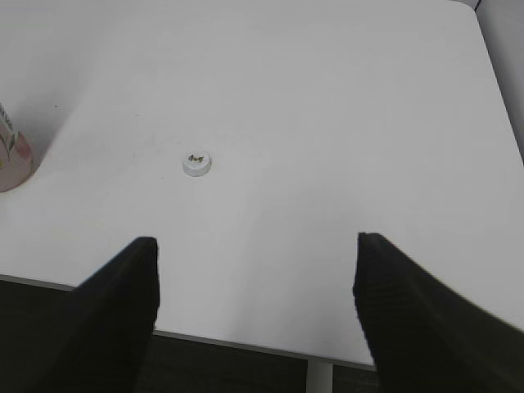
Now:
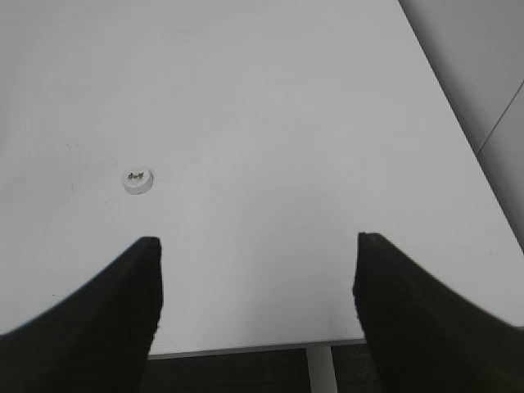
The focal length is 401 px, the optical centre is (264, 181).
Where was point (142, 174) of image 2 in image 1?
[202, 158]
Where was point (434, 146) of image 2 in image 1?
[496, 189]
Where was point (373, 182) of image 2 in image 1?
[427, 214]
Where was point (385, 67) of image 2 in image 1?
[457, 101]
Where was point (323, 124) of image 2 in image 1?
[386, 145]
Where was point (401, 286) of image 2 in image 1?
on the gripper
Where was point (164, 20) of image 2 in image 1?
[245, 14]
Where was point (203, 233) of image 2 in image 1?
[250, 227]
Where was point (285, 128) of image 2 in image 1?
[346, 141]
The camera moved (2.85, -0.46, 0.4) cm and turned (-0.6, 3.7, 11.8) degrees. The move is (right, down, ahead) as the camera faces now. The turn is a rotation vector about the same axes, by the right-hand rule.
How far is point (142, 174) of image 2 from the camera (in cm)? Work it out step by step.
In image 1: (202, 158)
Lens distortion: small
Corrected for the turn = (202, 158) rotated by (0.6, -3.7, -11.8) degrees = (171, 170)
Disparity in x = 171 − 142 = 29 px
Pixels from centre = 171 − 264 = -93 px
Depth = (focal length × move right − pixels from centre × move ahead) / disparity = (401 × 2.85 − (-93) × 0.4) / 29 = (1142.85 − (-37.2)) / 29 = 1180.05 / 29 = 40.7 cm
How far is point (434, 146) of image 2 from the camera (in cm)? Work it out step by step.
In image 1: (496, 189)
Lens distortion: small
Corrected for the turn = (496, 189) rotated by (0.6, -3.7, -11.8) degrees = (459, 141)
Disparity in x = 459 − 434 = 25 px
Pixels from centre = 459 − 264 = 195 px
Depth = (focal length × move right − pixels from centre × move ahead) / disparity = (401 × 2.85 − 195 × 0.4) / 25 = (1142.85 − 78) / 25 = 1064.85 / 25 = 42.6 cm
